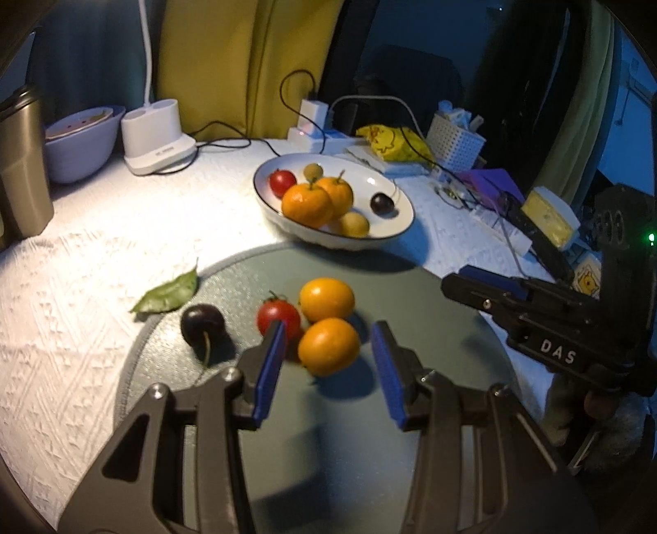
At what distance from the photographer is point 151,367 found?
0.382 feet

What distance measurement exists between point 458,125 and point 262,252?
0.465m

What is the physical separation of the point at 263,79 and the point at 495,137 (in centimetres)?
95.4

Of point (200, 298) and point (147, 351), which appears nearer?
point (147, 351)

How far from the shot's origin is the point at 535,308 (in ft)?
0.312

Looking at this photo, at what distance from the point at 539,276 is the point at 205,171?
531 mm

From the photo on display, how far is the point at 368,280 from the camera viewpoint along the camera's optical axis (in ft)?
0.698

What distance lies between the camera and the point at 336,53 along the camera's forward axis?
346 millimetres

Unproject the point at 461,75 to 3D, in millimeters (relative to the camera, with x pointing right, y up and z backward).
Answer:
(436, 616, -549)

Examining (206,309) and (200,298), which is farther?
(200,298)

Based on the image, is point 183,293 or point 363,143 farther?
point 363,143

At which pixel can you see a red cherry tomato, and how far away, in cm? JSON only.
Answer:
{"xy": [274, 310], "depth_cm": 14.4}

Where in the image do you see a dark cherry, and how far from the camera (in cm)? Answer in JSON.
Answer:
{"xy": [202, 325], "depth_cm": 12.7}

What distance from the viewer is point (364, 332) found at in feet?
0.578

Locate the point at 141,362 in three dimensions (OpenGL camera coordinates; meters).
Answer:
(-0.114, -0.060, -0.116)

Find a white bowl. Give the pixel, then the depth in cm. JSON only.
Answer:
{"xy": [400, 230], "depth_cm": 23.7}

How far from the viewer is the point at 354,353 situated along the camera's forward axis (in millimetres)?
133

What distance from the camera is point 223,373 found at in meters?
0.076

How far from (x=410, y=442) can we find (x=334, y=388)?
0.207ft

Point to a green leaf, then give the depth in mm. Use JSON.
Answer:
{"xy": [166, 294], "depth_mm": 152}

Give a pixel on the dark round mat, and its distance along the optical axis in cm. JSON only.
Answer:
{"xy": [349, 431], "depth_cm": 12.4}

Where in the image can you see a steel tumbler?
(23, 164)

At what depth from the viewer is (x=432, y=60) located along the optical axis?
0.462 meters
